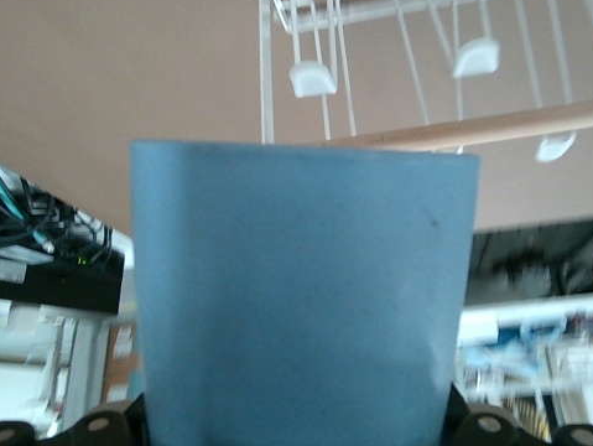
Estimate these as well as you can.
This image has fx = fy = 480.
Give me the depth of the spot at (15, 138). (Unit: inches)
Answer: 22.2 inches
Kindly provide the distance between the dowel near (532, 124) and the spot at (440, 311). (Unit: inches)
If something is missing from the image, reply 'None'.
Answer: 7.1 inches
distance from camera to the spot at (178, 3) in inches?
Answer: 15.0 inches
